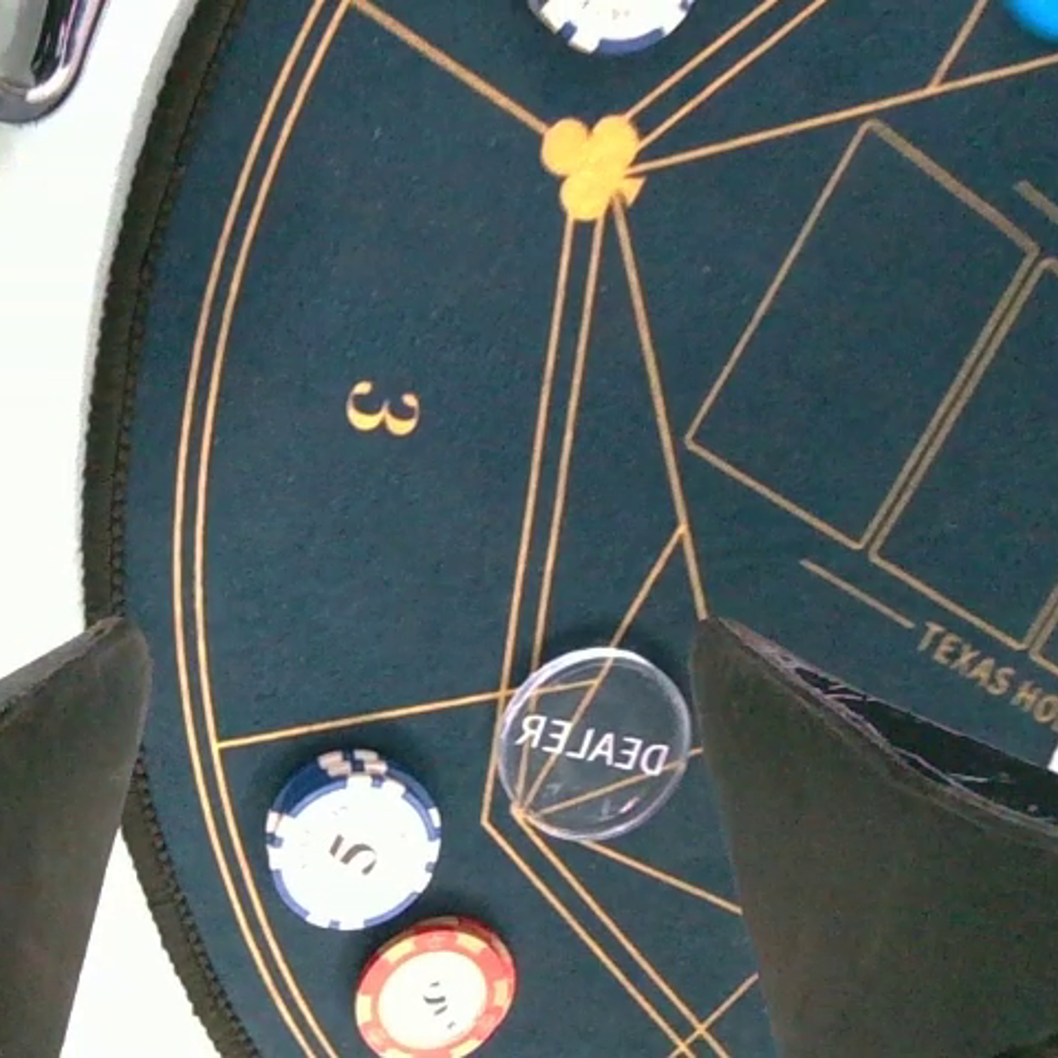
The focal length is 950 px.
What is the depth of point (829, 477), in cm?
24.2
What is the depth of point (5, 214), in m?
0.196
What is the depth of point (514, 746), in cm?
23.7
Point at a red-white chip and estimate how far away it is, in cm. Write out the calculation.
Location: (435, 997)
Edge pixels: (360, 987), (514, 987)
Span in the image = 514 - 360 = 154 px
Real span ≈ 4.1 cm
Distance from the camera = focal length × real span / span in the image = 950 × 4.1 / 154 = 25.3 cm
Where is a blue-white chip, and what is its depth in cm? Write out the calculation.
Location: (358, 836)
Edge pixels: (353, 752), (353, 929)
Span in the image = 929 - 752 = 177 px
Real span ≈ 4.4 cm
Distance from the camera = focal length × real span / span in the image = 950 × 4.4 / 177 = 23.6 cm
